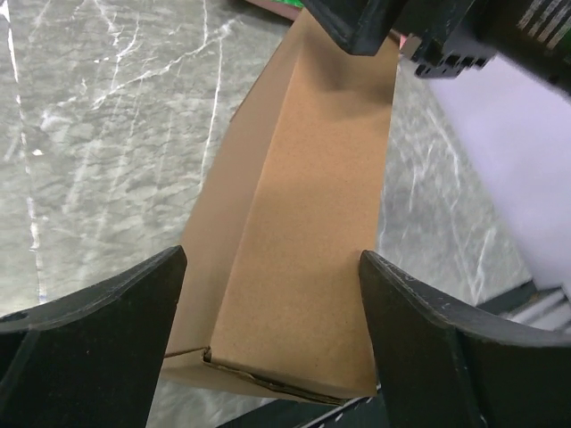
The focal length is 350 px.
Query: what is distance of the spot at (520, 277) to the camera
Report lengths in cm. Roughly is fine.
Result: 51 centimeters
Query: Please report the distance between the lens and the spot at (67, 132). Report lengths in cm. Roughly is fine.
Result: 31 centimeters
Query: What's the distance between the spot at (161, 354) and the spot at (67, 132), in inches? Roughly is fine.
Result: 11 inches
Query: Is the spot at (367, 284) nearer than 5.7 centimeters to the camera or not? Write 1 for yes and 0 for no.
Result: 0
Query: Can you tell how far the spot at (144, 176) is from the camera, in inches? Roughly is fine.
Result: 13 inches
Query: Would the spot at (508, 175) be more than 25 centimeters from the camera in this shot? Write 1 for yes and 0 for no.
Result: 1
